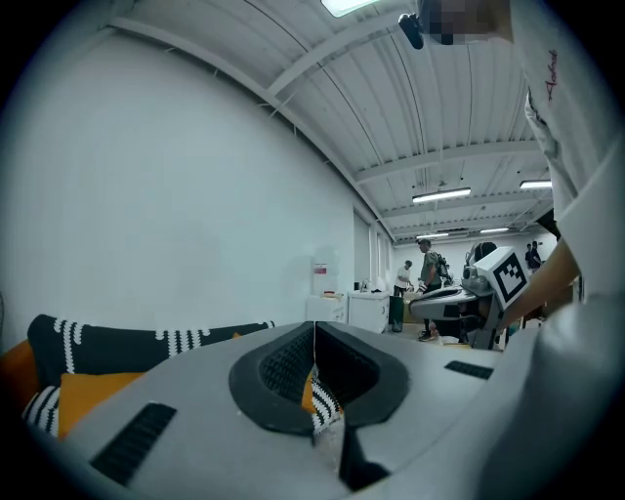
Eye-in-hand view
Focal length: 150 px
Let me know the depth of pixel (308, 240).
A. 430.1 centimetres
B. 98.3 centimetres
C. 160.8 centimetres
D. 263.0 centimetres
C
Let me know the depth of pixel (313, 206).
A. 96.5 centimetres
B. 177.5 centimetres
B
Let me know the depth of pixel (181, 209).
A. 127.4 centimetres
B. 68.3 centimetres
B
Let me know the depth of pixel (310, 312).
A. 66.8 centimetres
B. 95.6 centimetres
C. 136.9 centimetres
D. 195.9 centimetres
C
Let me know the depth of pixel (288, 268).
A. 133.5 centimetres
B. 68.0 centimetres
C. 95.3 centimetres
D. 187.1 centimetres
A
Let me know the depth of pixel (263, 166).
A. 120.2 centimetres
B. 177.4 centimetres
A
